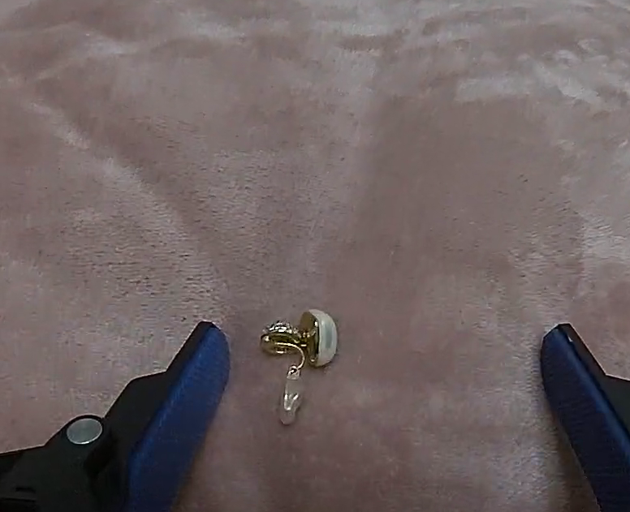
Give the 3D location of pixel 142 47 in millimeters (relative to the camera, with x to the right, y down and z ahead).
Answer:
(-60, -67, 149)

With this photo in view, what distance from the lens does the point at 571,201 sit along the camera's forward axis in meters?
0.13

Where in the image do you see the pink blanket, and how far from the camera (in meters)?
(293,70), 0.153 meters

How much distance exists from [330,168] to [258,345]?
0.176 feet

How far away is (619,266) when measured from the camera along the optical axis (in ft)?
0.38

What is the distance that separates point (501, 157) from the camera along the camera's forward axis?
0.447 ft

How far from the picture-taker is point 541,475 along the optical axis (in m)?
0.08

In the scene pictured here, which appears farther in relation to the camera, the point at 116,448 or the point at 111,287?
the point at 111,287

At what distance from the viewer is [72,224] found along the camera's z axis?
0.11 meters

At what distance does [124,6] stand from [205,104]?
73 mm

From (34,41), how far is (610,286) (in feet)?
0.67

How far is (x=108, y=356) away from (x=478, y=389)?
0.07 metres

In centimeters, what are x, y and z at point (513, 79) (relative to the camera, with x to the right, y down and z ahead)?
(7.0, -6.3, 15.9)

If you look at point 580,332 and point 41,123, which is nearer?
point 580,332

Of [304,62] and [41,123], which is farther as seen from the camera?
[304,62]

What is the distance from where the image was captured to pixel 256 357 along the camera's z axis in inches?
3.91

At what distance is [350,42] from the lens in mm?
167

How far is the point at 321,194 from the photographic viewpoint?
12.6cm
